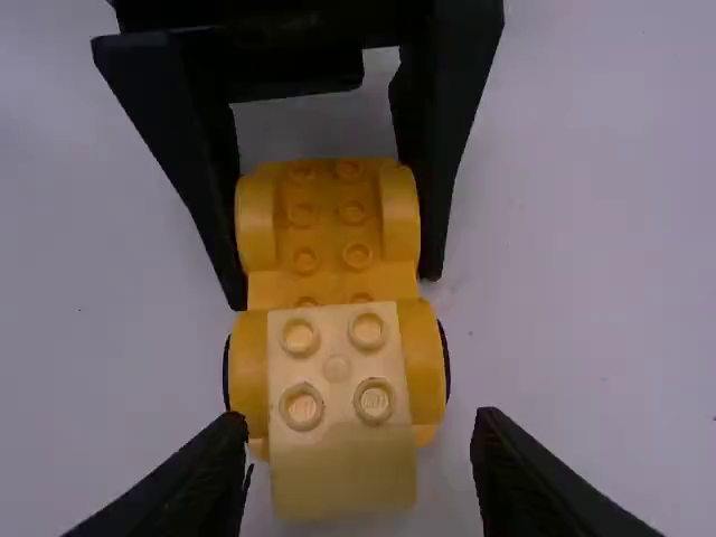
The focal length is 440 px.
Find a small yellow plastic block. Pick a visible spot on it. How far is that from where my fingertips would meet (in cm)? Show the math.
Where the fingertips would meet: pixel (362, 434), depth: about 9.5 cm
Small yellow plastic block: pixel (341, 446), depth: about 9.8 cm
Ahead = object depth - fingertip depth = 9.8 - 9.5 = 0.3 cm
Right of the fingertips: about -0.5 cm
Down from the fingertips: about 0.4 cm
Total distance = sqrt(ahead^2 + right^2 + down^2) = sqrt(0.3^2 + (-0.5)^2 + 0.4^2) = 0.7 cm
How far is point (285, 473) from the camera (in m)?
0.096
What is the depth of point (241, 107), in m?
0.194
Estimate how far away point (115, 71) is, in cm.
10.3
